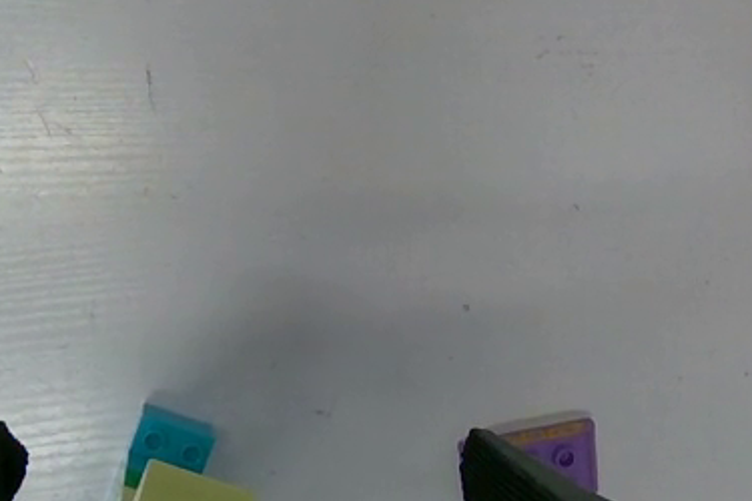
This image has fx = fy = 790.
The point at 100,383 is 0 in above the work surface.
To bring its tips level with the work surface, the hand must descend 7 in.
